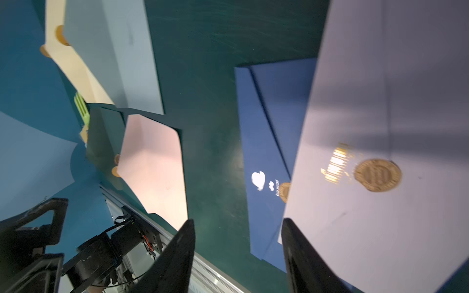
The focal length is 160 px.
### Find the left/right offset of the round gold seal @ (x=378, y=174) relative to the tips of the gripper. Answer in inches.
Maybe 4.0in to the right.

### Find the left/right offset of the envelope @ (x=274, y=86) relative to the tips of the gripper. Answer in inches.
Maybe 1.3in to the right.

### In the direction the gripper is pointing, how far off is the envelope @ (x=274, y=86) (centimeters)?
Around 8.2cm forward.

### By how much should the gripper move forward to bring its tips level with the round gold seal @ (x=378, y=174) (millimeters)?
Roughly 31mm.

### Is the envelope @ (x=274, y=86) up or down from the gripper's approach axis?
It's up in the gripper's frame.

